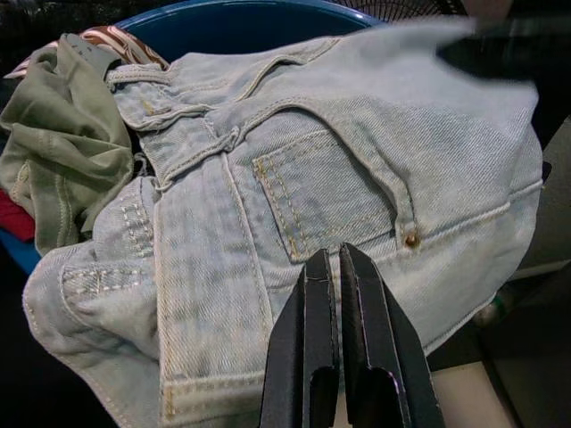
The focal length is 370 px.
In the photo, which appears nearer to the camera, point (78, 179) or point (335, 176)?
point (335, 176)

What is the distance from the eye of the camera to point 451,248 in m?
0.144

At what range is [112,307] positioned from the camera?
0.134 metres

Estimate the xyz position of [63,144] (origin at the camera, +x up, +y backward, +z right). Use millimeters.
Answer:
(38, -200, -124)

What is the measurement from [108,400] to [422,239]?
0.140 metres

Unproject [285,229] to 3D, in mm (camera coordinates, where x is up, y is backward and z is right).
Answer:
(-7, -153, -1)

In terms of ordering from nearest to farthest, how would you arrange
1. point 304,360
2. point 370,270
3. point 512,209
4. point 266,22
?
point 304,360 → point 370,270 → point 512,209 → point 266,22

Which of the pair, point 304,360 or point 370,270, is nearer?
point 304,360

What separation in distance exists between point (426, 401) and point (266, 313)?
75 mm

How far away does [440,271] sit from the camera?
5.68 inches

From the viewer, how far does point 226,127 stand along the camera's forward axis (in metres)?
0.209

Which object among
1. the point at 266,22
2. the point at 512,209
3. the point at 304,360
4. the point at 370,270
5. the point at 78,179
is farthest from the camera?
the point at 266,22

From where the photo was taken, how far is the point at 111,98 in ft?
0.767

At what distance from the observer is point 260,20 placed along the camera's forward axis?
344mm

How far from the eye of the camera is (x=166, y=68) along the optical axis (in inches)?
11.91

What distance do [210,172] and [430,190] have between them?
10.3 cm

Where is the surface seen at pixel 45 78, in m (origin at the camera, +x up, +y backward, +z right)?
(0.080, -0.216, -0.146)

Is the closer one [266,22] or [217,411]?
[217,411]

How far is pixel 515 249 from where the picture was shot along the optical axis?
155 millimetres

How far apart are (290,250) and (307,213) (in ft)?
0.058

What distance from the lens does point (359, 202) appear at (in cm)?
15.5

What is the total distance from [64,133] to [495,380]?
3.103 ft

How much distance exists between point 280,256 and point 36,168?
0.150 m
